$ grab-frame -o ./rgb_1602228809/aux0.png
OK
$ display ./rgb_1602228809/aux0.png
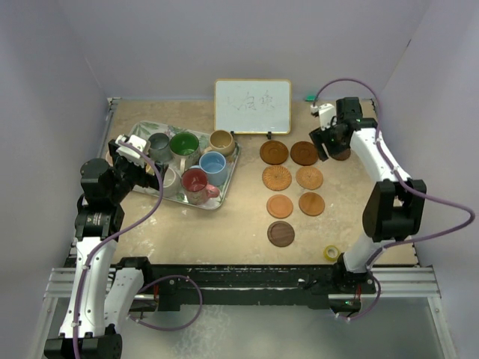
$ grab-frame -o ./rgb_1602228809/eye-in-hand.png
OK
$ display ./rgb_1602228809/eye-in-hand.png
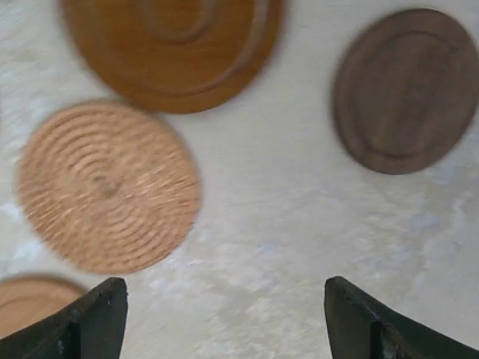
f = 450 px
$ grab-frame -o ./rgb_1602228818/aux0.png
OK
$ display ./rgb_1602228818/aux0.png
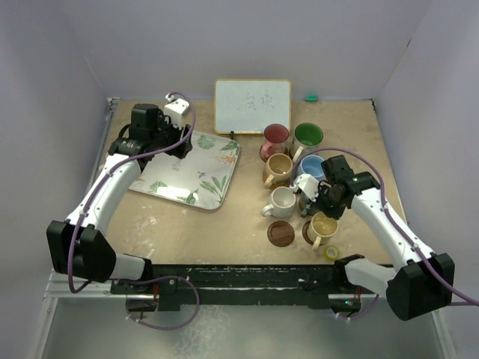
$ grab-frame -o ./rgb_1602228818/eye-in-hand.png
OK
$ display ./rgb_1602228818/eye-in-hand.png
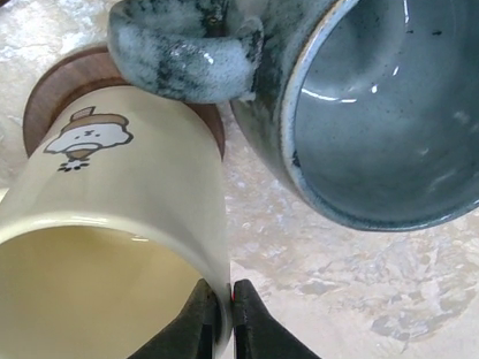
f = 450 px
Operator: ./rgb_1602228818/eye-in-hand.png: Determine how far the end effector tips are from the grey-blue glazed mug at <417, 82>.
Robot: 115 millimetres
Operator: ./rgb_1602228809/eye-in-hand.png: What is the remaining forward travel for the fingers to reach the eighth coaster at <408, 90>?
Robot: 143 millimetres
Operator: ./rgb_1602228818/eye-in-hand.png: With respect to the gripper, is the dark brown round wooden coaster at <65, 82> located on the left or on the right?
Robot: left
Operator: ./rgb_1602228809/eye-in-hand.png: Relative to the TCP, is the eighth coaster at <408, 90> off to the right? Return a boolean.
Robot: true
